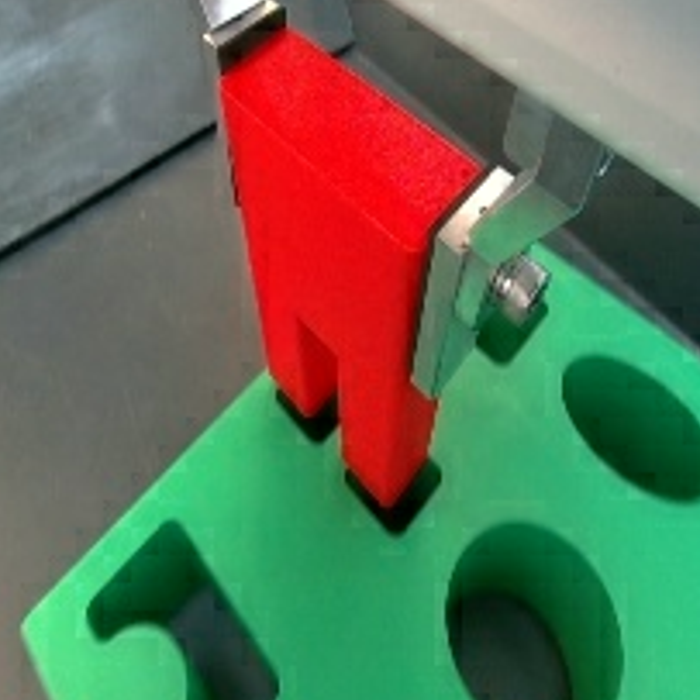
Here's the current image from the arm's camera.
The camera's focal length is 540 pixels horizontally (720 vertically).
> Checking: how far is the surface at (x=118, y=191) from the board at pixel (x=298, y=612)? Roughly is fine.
around 0.27 metres
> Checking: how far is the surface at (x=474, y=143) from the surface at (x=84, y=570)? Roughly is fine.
around 0.30 metres
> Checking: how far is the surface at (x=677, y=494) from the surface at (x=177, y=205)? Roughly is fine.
around 0.29 metres
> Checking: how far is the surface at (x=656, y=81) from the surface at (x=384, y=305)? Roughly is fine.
around 0.07 metres
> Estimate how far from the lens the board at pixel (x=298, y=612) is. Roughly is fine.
around 0.17 metres
